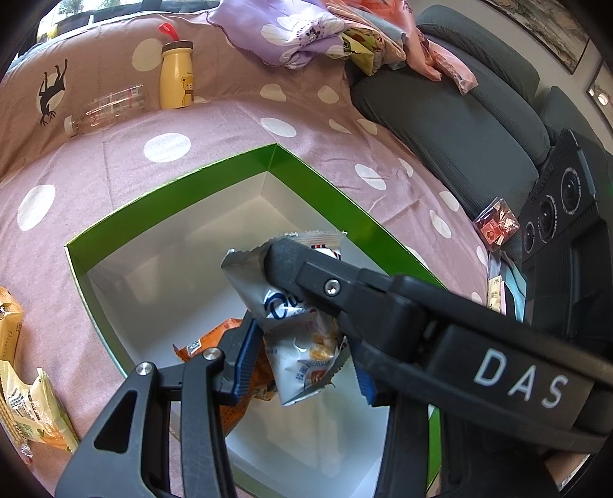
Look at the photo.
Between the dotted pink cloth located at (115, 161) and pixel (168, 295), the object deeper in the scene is the dotted pink cloth located at (115, 161).
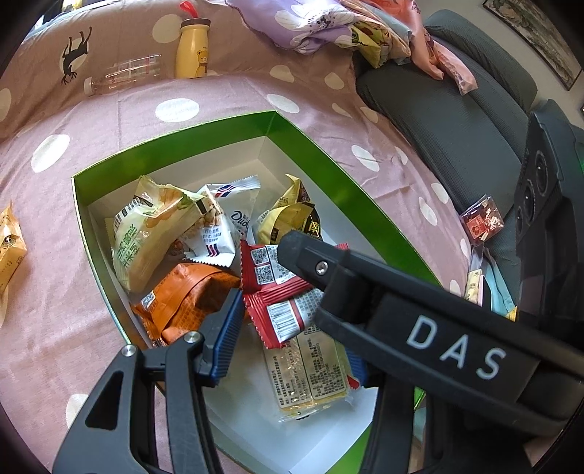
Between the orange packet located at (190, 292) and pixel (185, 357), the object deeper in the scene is the orange packet located at (190, 292).
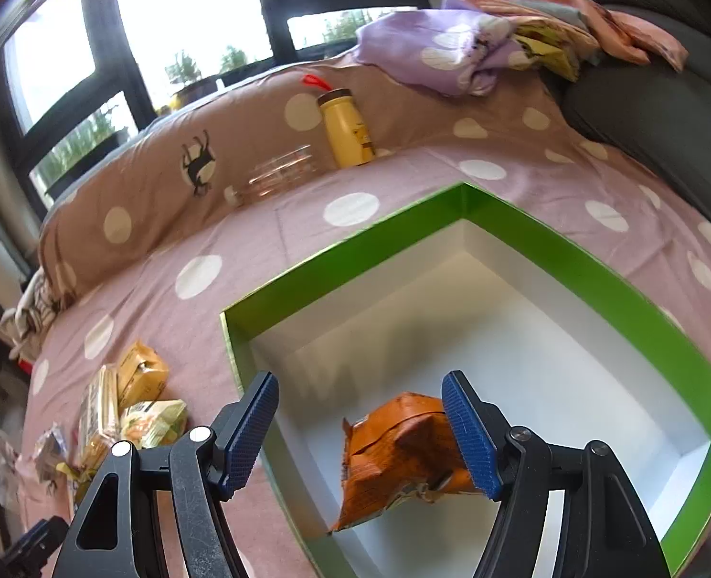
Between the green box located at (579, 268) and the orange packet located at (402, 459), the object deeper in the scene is the green box.
